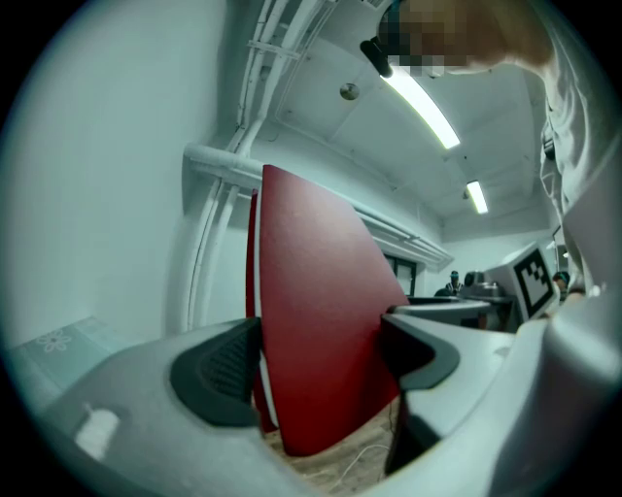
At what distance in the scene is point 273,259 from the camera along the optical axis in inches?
3.41

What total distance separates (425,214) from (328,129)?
329.4 centimetres

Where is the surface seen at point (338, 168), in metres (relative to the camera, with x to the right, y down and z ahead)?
(0.331, -1.264, 2.171)

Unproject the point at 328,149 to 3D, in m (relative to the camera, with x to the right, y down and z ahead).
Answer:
(0.161, -1.582, 2.123)

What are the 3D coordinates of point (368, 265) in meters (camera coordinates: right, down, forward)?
(0.044, 0.016, 0.121)

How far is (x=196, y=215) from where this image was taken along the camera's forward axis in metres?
1.387

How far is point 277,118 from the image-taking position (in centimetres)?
161.4

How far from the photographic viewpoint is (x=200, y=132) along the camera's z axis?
1.020 metres

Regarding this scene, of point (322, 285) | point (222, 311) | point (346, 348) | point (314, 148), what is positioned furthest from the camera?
point (314, 148)

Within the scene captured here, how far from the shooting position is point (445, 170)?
218.1 centimetres

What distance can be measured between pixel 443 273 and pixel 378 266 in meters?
5.457

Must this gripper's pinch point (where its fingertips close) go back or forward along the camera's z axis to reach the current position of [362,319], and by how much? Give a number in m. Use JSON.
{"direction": "back", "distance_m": 0.022}

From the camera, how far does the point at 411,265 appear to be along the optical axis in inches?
147.05

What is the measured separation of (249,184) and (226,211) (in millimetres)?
364

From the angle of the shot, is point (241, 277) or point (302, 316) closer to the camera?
point (302, 316)

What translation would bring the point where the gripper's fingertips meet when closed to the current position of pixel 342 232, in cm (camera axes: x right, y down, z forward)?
(1.4, -6.6, 1.9)

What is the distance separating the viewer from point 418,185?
2.845m

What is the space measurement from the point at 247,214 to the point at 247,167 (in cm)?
63.3

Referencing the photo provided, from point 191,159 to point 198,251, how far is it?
0.908 meters

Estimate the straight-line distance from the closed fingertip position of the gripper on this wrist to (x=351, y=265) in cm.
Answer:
4.3

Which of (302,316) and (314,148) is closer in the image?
(302,316)

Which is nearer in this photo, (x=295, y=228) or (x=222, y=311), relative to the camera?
(x=295, y=228)

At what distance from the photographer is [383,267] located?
0.423 feet

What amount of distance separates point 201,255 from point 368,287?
1.624m

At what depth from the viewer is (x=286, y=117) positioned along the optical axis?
1.765 m

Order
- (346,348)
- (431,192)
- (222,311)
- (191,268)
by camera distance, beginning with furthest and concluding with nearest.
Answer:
(431,192) > (222,311) > (191,268) > (346,348)

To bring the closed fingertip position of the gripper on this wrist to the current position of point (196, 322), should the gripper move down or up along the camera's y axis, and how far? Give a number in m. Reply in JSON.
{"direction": "down", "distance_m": 0.734}
